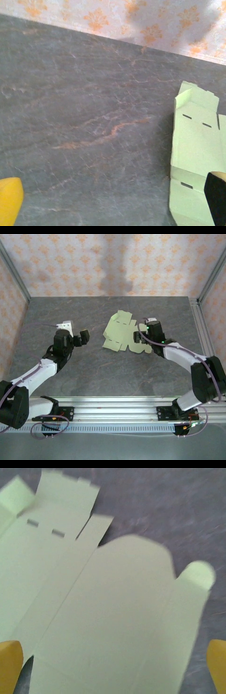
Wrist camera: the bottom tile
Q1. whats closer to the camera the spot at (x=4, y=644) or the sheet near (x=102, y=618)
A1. spot at (x=4, y=644)

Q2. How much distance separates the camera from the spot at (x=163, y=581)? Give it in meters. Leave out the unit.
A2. 0.214

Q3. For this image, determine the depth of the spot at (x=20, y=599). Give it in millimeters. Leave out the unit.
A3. 220

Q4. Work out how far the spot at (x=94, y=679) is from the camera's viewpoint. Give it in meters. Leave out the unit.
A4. 0.180

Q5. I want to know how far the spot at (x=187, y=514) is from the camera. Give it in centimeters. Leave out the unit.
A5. 25.0

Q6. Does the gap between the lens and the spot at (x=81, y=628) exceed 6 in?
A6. Yep.

